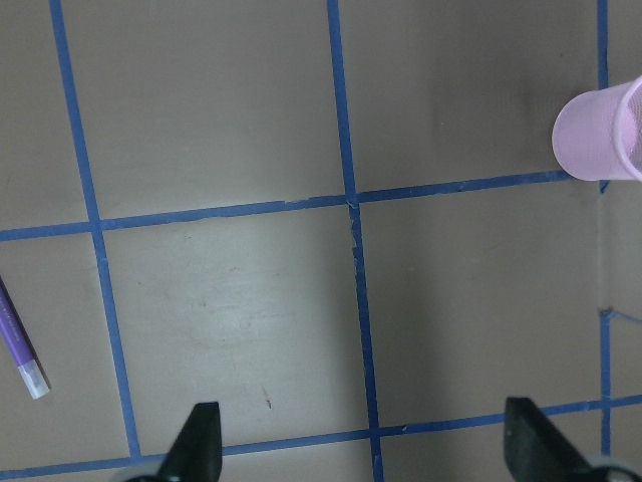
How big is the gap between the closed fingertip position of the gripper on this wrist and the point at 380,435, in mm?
346

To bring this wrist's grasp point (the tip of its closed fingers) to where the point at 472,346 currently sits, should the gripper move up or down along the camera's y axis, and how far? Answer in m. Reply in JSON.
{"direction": "down", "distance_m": 0.046}

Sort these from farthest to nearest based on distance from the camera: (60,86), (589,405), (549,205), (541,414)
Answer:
1. (589,405)
2. (549,205)
3. (60,86)
4. (541,414)

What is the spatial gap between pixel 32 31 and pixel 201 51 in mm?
147

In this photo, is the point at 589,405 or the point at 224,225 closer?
the point at 224,225

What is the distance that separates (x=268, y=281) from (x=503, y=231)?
9.06 inches

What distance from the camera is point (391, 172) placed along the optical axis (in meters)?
0.434

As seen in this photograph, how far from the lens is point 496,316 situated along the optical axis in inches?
18.08

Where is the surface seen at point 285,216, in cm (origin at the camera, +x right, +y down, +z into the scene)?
(-3.6, -2.5, 43.7)

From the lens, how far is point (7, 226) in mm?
428

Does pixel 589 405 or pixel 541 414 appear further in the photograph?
pixel 589 405

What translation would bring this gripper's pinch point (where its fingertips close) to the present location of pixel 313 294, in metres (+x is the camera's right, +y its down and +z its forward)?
(-0.022, -0.007, 0.289)

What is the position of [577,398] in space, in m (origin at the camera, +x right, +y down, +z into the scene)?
(0.260, 0.159, 0.476)

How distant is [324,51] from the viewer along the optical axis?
416mm

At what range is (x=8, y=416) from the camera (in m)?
0.456

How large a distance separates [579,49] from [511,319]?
26.0 cm

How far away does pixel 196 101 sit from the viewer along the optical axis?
41.8cm

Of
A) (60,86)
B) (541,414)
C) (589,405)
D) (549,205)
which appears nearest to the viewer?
(541,414)

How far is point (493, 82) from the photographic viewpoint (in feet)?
1.396

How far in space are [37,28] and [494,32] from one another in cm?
40.3

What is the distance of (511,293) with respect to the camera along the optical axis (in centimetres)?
45.6

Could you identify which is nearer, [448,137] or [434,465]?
[448,137]

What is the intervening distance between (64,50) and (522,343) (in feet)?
1.664

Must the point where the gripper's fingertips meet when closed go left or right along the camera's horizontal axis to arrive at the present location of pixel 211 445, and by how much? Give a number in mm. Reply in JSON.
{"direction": "left", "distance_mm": 45}

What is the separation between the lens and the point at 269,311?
17.71 inches

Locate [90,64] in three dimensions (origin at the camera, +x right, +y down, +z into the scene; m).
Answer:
(-0.206, -0.157, 0.410)

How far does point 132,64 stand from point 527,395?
493mm
